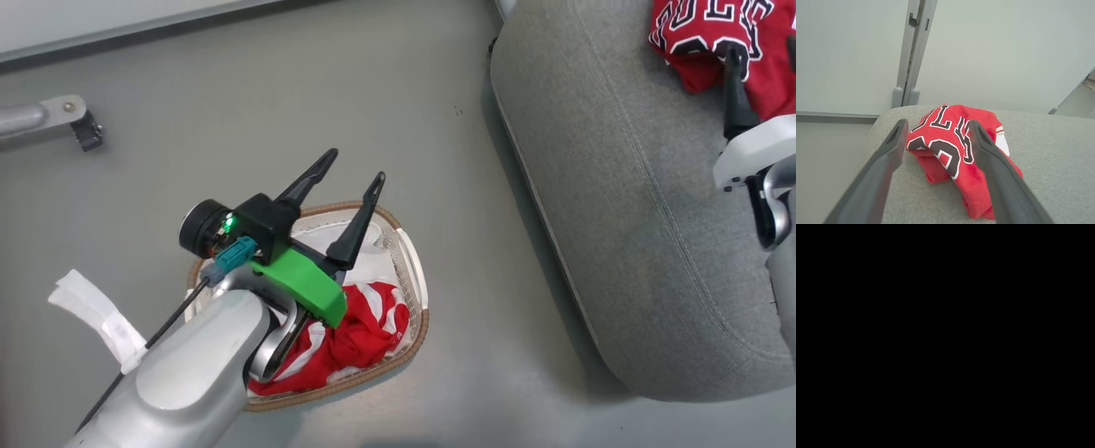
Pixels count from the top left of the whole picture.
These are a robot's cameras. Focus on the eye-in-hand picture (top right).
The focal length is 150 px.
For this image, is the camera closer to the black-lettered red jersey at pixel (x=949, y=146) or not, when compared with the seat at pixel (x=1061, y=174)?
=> Yes.
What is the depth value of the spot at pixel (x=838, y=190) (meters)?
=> 0.472
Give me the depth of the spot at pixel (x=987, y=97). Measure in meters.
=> 0.801
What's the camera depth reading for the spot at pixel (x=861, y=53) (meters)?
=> 0.525
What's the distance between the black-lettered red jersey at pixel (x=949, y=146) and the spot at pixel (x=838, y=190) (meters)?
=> 0.523
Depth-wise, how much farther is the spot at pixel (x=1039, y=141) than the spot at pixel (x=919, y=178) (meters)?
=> 0.159
